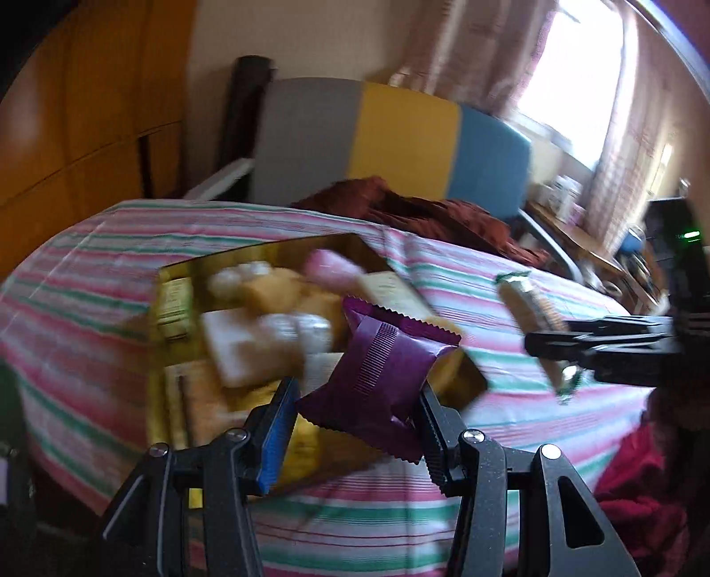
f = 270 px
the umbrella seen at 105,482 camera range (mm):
Can't see any umbrella.
